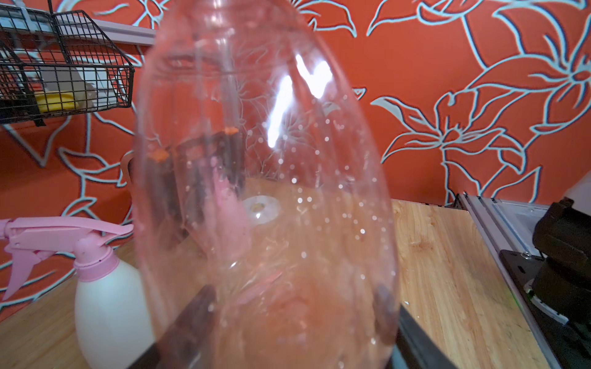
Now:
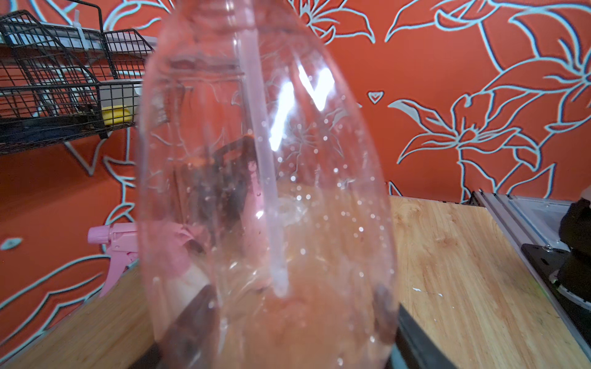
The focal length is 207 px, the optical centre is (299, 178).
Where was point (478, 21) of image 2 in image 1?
[461, 15]
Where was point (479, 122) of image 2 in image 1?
[463, 121]
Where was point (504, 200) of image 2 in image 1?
[487, 203]
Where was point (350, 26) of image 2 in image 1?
[331, 19]
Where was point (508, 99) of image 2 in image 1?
[492, 97]
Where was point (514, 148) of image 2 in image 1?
[499, 150]
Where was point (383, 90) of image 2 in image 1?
[365, 87]
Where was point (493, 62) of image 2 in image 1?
[477, 59]
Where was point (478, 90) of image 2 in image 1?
[461, 88]
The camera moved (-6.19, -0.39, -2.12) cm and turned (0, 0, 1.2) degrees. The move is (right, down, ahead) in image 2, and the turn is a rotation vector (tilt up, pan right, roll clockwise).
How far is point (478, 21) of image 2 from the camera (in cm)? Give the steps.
Same point in image 1: (461, 15)
Lens distortion: small, but non-square pixels can throw off triangulation
Estimated depth ≈ 46.2 cm
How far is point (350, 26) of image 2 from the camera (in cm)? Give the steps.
Same point in image 1: (331, 19)
Lens distortion: small, but non-square pixels can throw off triangulation
Estimated depth ≈ 55.5 cm
